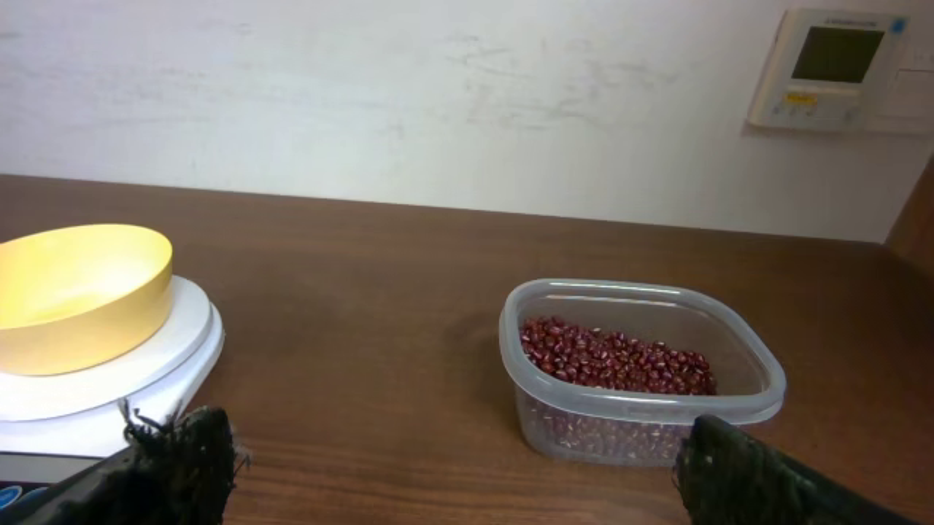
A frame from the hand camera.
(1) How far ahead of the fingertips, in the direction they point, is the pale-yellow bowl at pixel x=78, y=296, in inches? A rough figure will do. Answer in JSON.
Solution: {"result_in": 8}
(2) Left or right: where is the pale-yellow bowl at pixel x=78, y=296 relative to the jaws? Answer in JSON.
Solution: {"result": "left"}
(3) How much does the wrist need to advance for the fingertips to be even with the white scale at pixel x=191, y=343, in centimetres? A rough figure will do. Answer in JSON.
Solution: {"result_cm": 19}
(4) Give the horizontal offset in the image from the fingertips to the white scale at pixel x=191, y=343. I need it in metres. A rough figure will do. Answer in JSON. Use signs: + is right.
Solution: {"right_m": -0.18}
